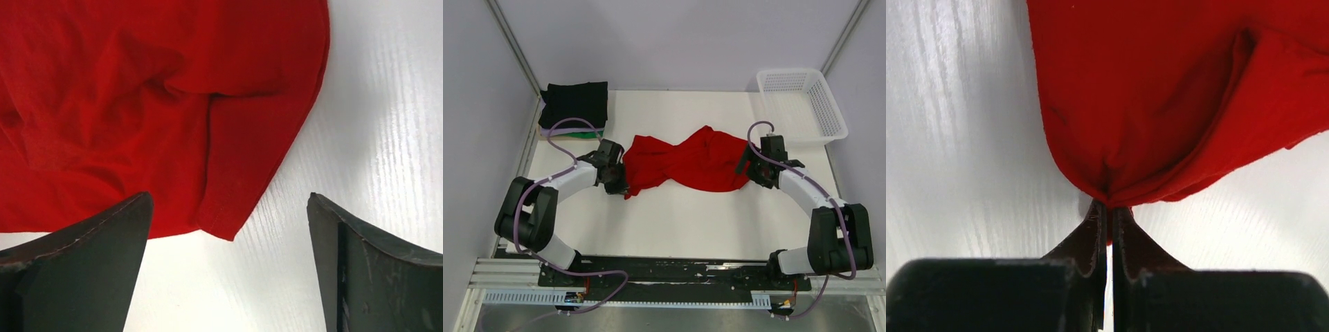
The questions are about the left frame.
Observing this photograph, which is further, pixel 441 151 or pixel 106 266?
pixel 441 151

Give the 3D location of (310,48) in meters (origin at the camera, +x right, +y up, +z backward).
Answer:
(0.047, 0.062, -0.153)

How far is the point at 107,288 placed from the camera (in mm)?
105

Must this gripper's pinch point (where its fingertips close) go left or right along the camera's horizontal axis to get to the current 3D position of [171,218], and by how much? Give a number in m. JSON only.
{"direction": "left", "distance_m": 0.038}

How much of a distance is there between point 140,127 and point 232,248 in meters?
0.106

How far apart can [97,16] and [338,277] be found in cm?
17.2

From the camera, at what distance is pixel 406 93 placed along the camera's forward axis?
0.148 meters

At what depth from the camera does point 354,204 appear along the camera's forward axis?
0.576 feet

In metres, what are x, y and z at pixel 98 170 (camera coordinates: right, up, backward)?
(-0.086, -0.004, -0.213)

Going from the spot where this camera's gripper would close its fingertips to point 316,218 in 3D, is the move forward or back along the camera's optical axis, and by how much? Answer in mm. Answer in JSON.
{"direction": "back", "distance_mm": 22}

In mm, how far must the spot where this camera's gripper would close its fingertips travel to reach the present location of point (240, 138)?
47

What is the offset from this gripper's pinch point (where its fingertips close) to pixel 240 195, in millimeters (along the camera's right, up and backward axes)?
(10, -2, -42)

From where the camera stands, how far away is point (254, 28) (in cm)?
15.4

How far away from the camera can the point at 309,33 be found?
0.494ft

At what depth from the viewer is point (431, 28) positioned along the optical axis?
136mm

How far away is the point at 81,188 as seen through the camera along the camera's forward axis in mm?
228

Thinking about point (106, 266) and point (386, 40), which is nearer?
point (106, 266)

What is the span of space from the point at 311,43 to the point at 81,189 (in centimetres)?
19.0

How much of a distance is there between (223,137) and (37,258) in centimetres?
12.8

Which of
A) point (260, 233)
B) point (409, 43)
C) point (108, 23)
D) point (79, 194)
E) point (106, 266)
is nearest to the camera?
point (106, 266)

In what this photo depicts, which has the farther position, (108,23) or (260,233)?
(260,233)

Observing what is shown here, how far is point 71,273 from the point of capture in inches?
3.28

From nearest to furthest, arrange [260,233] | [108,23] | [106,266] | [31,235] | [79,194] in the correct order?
[106,266] < [108,23] < [260,233] < [79,194] < [31,235]

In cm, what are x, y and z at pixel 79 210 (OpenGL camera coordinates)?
(-11.0, -3.6, -23.8)

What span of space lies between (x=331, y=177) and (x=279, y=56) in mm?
77

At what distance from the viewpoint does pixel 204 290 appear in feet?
0.785
